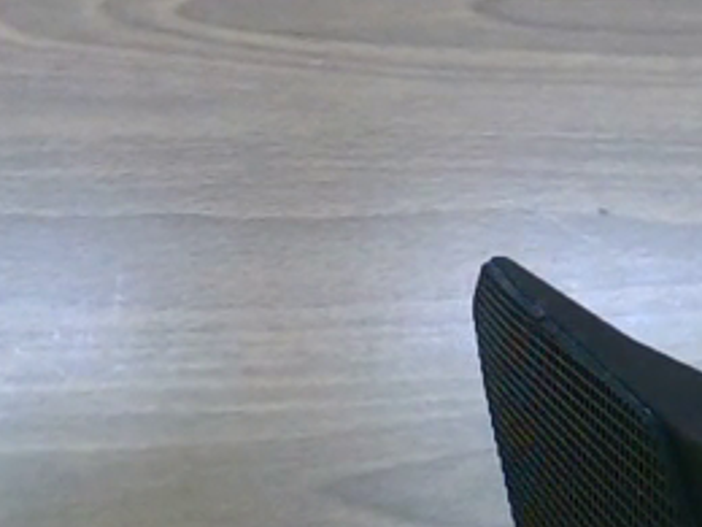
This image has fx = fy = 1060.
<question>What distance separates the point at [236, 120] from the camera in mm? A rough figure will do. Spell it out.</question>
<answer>Three hundred nineteen millimetres</answer>
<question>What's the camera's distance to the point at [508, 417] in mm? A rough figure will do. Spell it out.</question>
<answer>One hundred forty millimetres</answer>
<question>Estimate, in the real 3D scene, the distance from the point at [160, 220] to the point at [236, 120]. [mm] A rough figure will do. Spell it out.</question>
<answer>Thirty-eight millimetres</answer>
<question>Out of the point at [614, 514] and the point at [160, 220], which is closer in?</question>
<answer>The point at [614, 514]</answer>
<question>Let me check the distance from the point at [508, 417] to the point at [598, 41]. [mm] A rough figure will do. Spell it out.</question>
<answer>Two hundred thirty-four millimetres</answer>
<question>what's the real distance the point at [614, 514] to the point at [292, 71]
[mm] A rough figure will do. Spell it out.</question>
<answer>Two hundred forty-one millimetres</answer>
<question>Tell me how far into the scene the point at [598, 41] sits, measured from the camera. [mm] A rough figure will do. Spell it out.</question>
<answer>Three hundred forty-six millimetres</answer>
